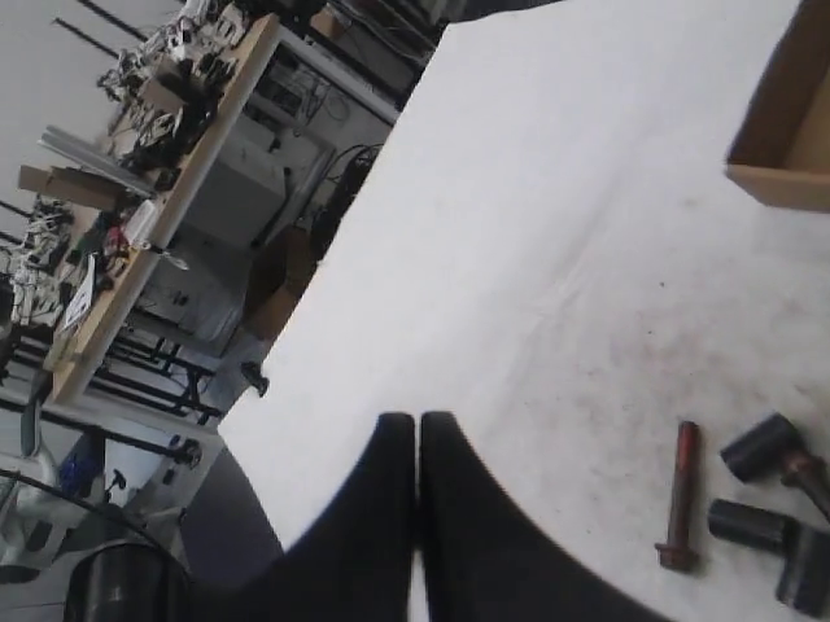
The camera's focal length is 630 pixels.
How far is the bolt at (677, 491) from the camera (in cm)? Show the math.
Physical span ≈ 7.5 cm
Edge pixels: (676, 570), (679, 422)
Span in pixels = √((679 - 676)² + (570 - 422)²) = 148 px
Depth = focal length × physical span / span in pixels = 630 × 7.5 / 148 = 31.9 cm
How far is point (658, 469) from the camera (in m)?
0.349
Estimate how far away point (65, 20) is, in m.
4.117
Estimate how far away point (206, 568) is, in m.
0.691
